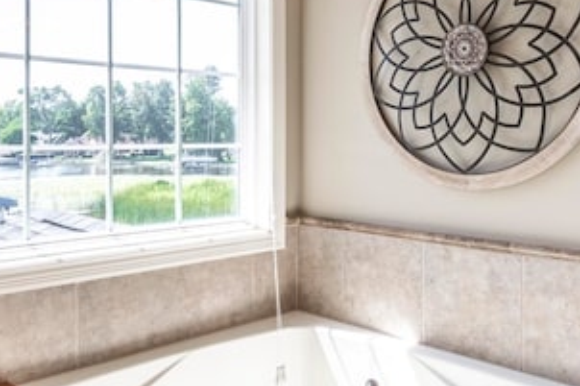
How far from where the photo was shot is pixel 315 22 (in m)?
2.60

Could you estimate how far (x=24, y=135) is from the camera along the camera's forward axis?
200 cm

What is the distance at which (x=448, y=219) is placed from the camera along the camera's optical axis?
220cm

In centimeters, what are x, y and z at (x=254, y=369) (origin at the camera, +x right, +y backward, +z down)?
(-13, -233, 63)

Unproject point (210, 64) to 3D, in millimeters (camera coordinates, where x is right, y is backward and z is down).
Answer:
(-310, -2480, -506)

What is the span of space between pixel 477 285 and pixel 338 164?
2.45 ft

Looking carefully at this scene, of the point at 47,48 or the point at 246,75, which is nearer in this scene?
the point at 47,48

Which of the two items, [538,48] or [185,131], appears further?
[185,131]

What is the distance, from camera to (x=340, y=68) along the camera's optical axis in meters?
2.51

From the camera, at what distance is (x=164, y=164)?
236cm

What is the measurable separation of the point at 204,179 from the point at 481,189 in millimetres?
1050

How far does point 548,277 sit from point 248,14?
1.52 m

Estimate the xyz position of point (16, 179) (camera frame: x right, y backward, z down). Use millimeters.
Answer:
(-852, -2007, -44)

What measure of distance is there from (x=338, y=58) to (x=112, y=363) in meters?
1.39

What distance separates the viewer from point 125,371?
2.02 meters

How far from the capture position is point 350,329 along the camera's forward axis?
241 centimetres

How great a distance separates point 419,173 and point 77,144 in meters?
1.17

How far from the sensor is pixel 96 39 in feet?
7.04

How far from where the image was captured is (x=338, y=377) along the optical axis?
235cm

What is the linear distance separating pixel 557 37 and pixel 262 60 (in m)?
1.16

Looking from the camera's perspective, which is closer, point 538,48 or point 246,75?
point 538,48
